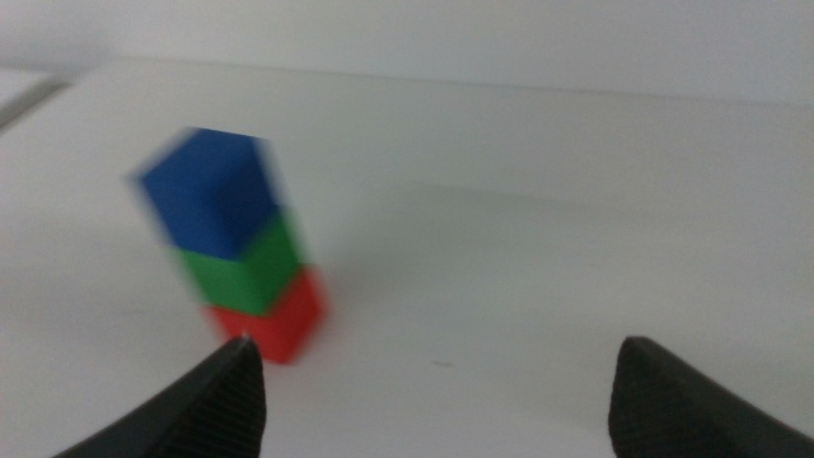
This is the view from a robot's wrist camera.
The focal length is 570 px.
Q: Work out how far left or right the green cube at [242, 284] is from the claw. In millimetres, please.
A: Left: 101 mm
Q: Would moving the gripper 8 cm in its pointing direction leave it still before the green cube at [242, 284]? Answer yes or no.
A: Yes
